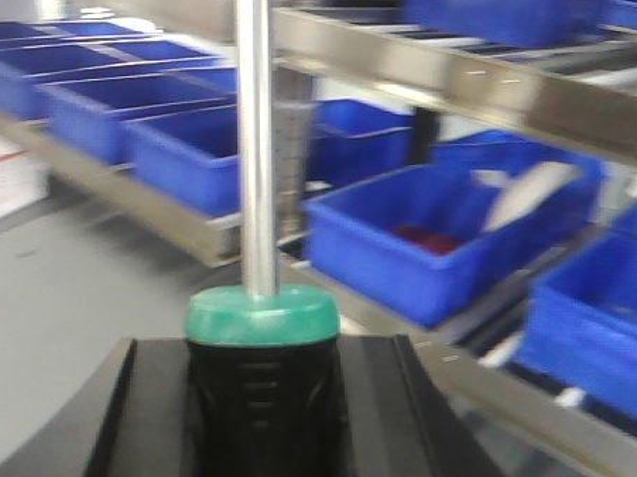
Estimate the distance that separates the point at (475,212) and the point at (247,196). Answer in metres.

1.677 metres

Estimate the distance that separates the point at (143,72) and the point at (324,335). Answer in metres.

2.437 metres

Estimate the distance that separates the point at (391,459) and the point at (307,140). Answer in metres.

1.467 metres

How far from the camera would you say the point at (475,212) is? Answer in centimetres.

173.9 centimetres

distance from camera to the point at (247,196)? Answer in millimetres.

109 millimetres

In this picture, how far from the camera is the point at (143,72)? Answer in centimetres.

238.6 centimetres

